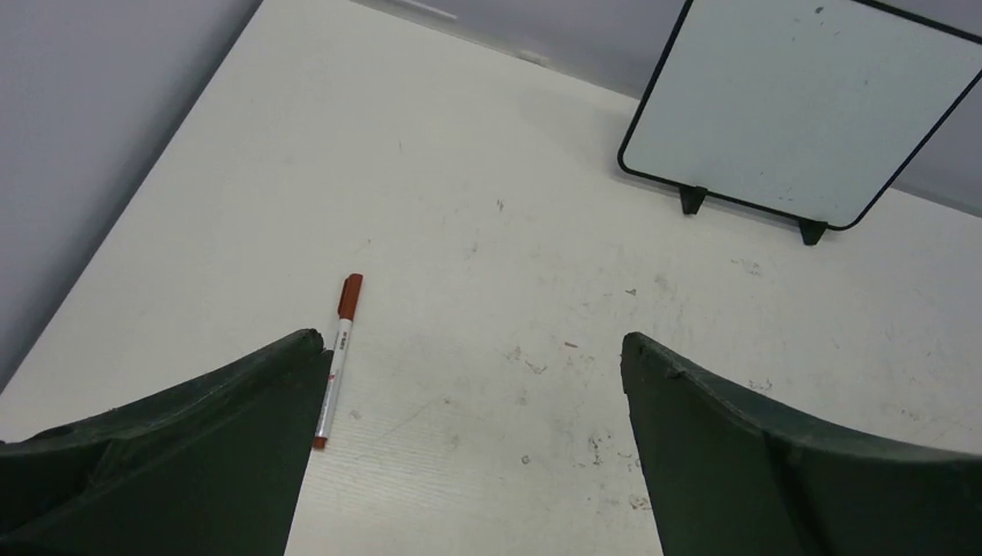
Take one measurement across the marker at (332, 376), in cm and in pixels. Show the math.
Real span ≈ 14.1 cm
Edge pixels: (318, 449), (354, 273)
Span in pixels = √((354 − 318)² + (449 − 273)²) = 180 px
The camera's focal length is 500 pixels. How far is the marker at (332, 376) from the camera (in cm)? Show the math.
Depth = focal length × real span / span in pixels = 500 × 14.1 / 180 = 39.2 cm
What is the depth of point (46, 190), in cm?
35.3
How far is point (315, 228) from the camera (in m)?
0.44
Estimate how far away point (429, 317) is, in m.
0.43
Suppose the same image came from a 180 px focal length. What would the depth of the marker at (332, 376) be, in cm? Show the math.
Depth = focal length × real span / span in pixels = 180 × 14.1 / 180 = 14.1 cm
